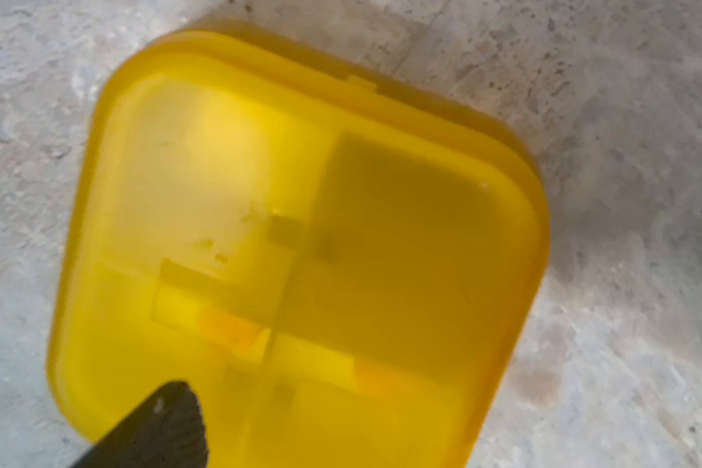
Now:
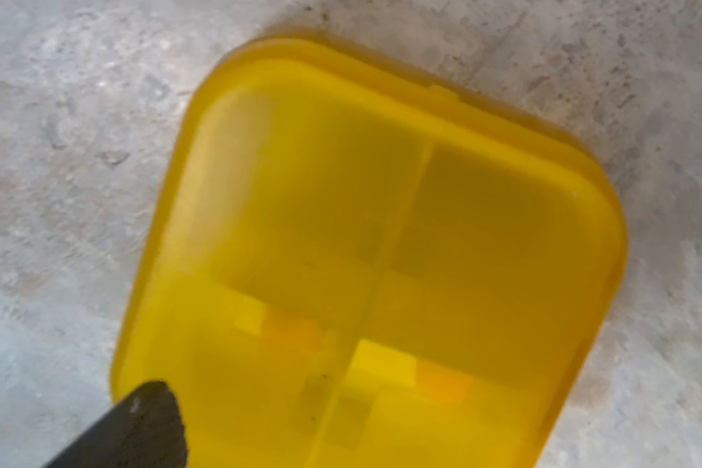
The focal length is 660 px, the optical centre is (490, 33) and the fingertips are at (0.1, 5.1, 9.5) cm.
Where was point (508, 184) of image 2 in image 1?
[422, 175]
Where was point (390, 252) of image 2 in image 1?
[305, 243]
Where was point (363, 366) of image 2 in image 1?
[288, 359]
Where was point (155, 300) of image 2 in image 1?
[81, 289]
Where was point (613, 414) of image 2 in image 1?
[566, 410]
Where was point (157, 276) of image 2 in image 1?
[80, 267]
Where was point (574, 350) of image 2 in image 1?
[499, 344]
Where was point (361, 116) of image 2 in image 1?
[265, 107]
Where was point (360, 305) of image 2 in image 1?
[278, 296]
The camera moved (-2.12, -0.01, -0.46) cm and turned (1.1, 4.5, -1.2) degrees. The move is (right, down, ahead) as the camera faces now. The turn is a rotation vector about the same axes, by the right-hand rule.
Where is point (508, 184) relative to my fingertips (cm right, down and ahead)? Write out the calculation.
In image 1: (422, 175)
Lens distortion: small
With the camera's turn undone = (422, 175) rotated by (-1.1, -4.5, 1.2) degrees = (366, 188)
Parallax in x = 366 - 508 = -142 px
Pixels from centre = 366 - 490 = -124 px
Depth = (focal length * move right - pixels from centre * move ahead) / parallax = (660 * (-2.12) - (-124) * (-0.46)) / (-142) = (-1399.2 - 57.04) / (-142) = -1456.24 / (-142) = 10.3 cm
Right of the camera: about 0.3 cm
Down from the camera: about 2.2 cm
From the fingertips = (right, down, depth) - fingertips = (0.3, 2.2, 10.3) - (0.1, 5.1, 9.5) = (0.2, -2.9, 0.8) cm
If I closed now, would that point be between the fingertips? no
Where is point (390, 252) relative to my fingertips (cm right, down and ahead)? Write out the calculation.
In image 1: (305, 243)
Lens distortion: small
With the camera's turn undone = (305, 243) rotated by (-1.1, -4.5, 1.2) degrees = (242, 258)
Parallax in x = 242 - 390 = -148 px
Pixels from centre = 242 - 490 = -248 px
Depth = (focal length * move right - pixels from centre * move ahead) / parallax = (660 * (-2.12) - (-248) * (-0.46)) / (-148) = (-1399.2 - 114.08) / (-148) = -1513.28 / (-148) = 10.2 cm
Right of the camera: about -1.6 cm
Down from the camera: about 3.1 cm
From the fingertips = (right, down, depth) - fingertips = (-1.6, 3.1, 10.2) - (0.1, 5.1, 9.5) = (-1.7, -2.0, 0.7) cm
If I closed now, would that point be between the fingertips? maybe
